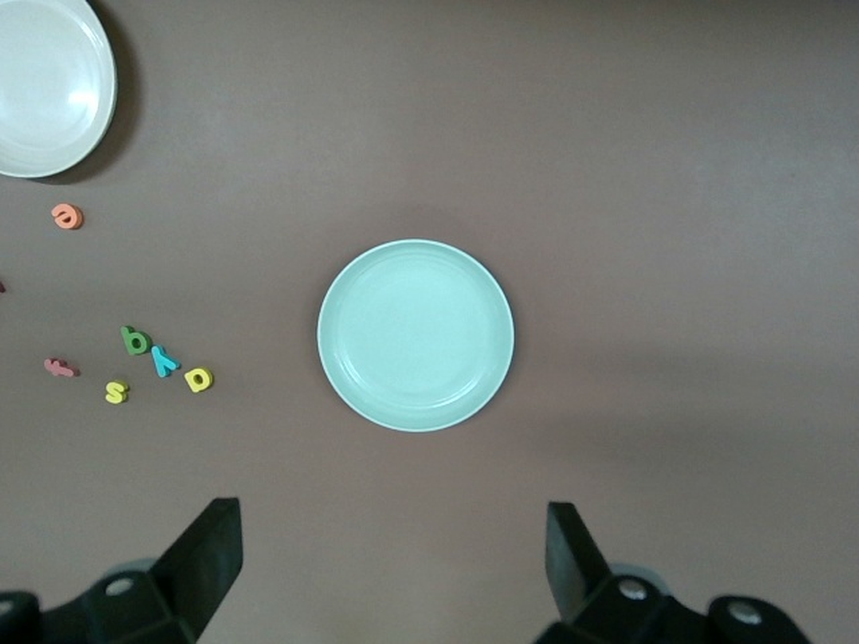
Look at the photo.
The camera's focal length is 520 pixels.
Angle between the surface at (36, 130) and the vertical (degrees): 86 deg
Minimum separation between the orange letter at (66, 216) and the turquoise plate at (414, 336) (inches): 11 inches
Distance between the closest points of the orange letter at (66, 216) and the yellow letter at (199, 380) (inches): 7 inches
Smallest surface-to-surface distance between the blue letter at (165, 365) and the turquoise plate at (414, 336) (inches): 6 inches
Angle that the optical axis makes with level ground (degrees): 79 deg
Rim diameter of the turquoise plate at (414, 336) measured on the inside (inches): 7 inches
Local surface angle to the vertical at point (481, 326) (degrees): 68 deg
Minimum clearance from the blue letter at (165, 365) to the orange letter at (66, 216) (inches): 6 inches
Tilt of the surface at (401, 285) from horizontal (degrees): 3 deg
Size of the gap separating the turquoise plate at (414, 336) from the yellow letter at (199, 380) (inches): 5 inches
